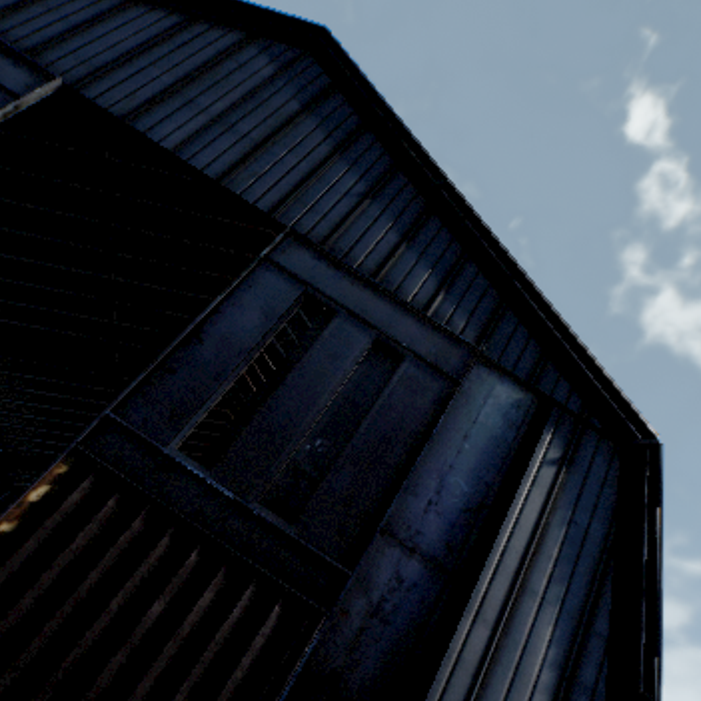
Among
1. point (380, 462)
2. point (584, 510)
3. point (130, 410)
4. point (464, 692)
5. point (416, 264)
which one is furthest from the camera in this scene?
point (416, 264)

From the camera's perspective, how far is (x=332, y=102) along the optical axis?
16339mm

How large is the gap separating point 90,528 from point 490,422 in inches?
285

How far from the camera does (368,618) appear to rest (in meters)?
9.34

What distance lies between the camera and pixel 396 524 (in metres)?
10.4

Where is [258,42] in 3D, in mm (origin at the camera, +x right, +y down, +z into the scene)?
(-2266, -7551, 16844)

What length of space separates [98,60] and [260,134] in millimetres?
3825

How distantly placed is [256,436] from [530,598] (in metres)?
5.29

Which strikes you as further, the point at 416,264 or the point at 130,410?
the point at 416,264

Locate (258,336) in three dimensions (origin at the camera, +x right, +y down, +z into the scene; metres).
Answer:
(-1.63, -0.19, 11.55)

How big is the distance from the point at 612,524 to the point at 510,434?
8.11 feet

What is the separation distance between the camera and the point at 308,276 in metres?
12.7

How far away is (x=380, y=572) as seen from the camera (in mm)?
9805

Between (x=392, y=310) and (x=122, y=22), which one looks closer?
(x=392, y=310)

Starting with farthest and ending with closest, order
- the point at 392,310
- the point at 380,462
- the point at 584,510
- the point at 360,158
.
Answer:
the point at 360,158 → the point at 392,310 → the point at 584,510 → the point at 380,462

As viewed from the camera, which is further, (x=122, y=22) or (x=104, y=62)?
(x=122, y=22)

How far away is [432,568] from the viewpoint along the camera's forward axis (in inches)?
397

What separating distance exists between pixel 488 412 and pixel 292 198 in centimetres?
614

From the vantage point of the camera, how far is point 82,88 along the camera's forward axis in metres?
14.1

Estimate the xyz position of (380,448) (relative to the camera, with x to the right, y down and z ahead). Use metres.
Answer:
(0.54, 1.74, 10.93)

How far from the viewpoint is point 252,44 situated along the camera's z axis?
16.7 metres

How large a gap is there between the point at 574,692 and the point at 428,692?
2.56m

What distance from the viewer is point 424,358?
12.3m
